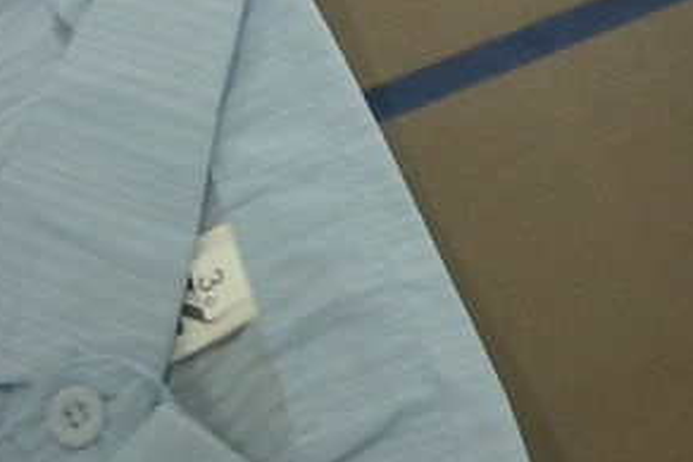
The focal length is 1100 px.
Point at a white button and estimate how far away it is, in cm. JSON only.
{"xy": [77, 410], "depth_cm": 23.2}
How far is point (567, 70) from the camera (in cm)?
26.1
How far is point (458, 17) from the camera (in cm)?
27.4
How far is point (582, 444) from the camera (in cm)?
21.7
